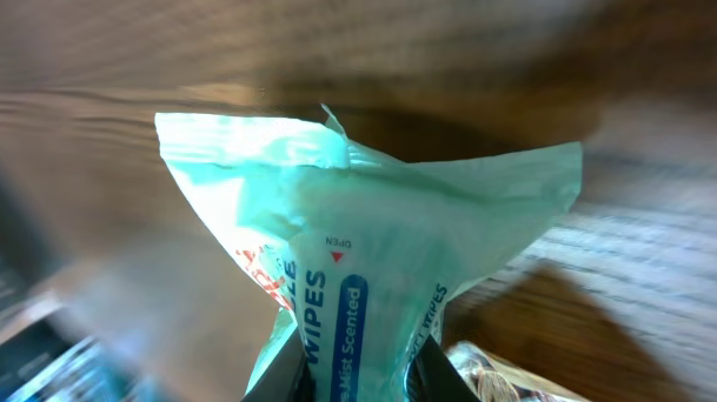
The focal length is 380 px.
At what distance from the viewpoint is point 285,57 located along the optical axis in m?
0.101

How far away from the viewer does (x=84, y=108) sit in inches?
6.87

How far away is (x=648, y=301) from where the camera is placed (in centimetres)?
8.7

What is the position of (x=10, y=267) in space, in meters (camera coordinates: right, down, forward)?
(-0.300, 0.057, 0.327)

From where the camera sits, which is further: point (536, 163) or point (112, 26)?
point (112, 26)

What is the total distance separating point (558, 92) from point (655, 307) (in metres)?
0.056

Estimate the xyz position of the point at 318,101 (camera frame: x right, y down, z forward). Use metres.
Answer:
(-0.011, -0.027, 0.103)

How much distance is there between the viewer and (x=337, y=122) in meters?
0.104

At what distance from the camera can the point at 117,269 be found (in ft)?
0.949

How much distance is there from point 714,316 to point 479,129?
0.064 m

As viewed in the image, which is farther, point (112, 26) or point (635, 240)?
point (112, 26)

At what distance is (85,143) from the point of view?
195 mm

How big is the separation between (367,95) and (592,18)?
4.9 centimetres

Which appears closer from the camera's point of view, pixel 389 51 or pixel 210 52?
pixel 389 51

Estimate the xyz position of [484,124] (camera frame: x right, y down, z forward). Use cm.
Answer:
(2.8, -1.7, 8.4)

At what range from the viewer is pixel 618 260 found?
0.085 m

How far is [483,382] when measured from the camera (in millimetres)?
122

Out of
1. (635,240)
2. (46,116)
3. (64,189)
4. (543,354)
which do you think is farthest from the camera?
(64,189)

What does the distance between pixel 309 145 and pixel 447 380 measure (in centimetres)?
6.6

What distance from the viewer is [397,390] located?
0.076m

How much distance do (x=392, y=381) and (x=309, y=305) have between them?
0.073 feet

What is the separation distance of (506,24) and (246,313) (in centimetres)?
18.8

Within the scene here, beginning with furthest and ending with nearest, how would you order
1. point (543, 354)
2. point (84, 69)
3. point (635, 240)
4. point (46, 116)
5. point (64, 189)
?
point (64, 189) > point (46, 116) > point (84, 69) > point (543, 354) > point (635, 240)
